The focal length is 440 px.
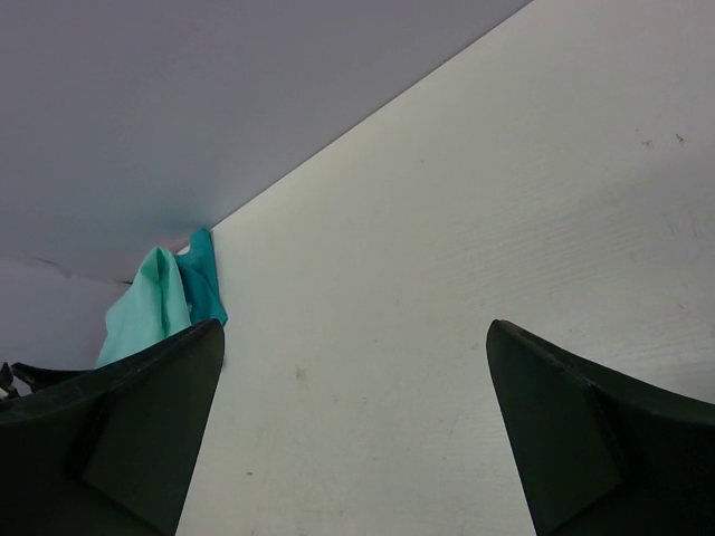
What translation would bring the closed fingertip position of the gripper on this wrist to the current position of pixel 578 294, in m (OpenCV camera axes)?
(0.142, -0.001, 0.124)

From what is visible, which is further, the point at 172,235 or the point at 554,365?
the point at 172,235

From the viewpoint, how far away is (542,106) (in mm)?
323

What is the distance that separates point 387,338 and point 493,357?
0.24m

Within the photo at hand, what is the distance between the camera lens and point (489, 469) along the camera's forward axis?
0.29 m

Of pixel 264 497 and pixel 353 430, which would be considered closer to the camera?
pixel 353 430

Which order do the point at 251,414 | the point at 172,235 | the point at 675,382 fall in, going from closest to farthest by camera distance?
the point at 675,382, the point at 251,414, the point at 172,235

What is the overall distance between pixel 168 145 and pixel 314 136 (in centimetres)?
16.5

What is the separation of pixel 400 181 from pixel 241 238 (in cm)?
28.3

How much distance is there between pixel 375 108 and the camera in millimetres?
464

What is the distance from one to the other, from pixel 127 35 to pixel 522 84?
1.048 feet

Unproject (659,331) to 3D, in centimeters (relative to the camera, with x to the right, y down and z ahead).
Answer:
(16.7, 3.5, 23.8)

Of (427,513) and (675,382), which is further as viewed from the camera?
(427,513)

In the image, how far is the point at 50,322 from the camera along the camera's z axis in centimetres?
75.1

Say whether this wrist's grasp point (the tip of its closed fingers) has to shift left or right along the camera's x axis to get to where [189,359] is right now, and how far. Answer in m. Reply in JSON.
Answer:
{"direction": "left", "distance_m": 0.043}

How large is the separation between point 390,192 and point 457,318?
0.476 feet

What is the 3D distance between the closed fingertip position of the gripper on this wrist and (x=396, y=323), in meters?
0.23

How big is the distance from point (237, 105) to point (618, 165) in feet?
1.13

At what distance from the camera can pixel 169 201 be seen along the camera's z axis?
1.975ft

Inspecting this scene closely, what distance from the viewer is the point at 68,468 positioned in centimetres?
7.1

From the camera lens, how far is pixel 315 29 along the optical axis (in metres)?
0.37

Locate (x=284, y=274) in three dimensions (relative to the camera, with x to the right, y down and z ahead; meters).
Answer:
(-0.082, 0.009, 0.513)

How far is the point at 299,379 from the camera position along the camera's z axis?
0.45 metres

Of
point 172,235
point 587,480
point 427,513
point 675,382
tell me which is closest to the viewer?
point 587,480

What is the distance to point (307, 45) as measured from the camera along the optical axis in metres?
0.38

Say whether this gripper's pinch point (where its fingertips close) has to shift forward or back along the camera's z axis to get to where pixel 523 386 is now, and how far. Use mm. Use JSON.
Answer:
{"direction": "back", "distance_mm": 35}

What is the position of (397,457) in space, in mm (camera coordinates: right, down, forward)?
(33, 148, 340)
